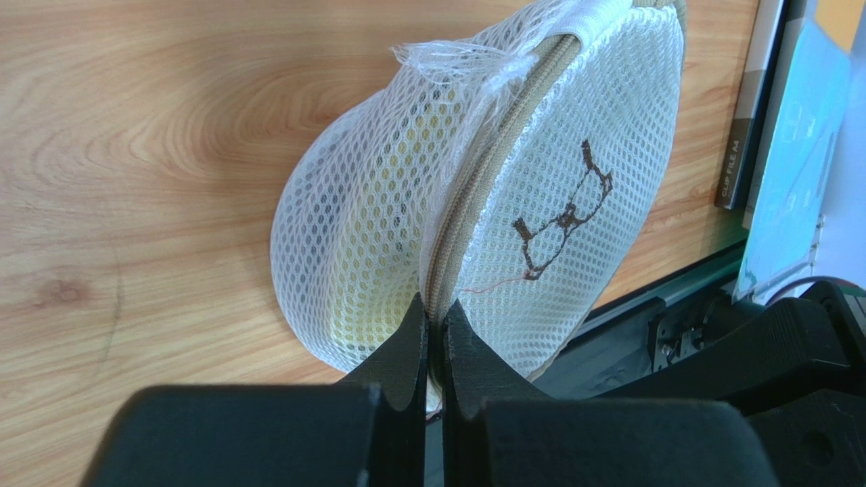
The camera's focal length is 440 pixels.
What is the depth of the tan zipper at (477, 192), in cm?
11.7
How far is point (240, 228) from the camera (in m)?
0.199
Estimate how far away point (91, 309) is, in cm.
17.5
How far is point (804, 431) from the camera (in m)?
0.108
